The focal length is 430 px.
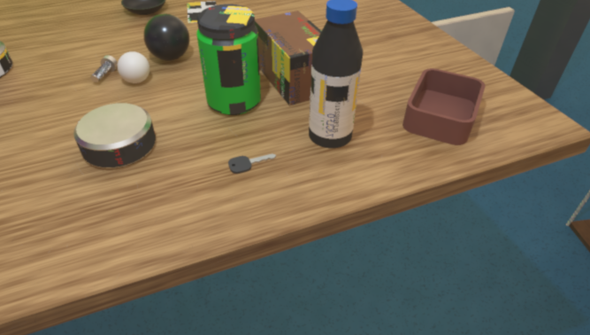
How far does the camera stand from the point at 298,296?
130.0 cm

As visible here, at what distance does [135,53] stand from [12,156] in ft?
0.67

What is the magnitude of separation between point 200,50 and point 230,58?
0.137 ft

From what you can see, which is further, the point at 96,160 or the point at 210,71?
the point at 210,71

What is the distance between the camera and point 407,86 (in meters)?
0.61

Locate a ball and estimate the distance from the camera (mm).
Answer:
(133, 67), 581 mm

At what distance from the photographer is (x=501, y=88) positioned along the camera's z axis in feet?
2.01

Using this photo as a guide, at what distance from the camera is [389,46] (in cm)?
69.7

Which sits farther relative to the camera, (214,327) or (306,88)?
(214,327)

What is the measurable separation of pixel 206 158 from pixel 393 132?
0.752ft

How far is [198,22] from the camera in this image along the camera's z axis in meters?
0.49

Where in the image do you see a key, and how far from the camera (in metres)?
(246, 163), 0.487 metres

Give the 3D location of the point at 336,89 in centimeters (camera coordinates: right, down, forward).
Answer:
(4.4, -8.2, 45.7)

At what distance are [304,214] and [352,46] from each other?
0.575ft

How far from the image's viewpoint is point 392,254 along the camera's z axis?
141.6 cm

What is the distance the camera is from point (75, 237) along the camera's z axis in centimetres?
41.3

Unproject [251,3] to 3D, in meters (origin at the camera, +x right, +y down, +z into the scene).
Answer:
(-0.082, -0.311, 0.816)

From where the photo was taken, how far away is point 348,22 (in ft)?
1.38

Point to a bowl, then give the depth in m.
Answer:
(143,2), 0.800 m

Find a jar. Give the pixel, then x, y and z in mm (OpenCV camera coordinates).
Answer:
(229, 58), at (-75, -126, 496)
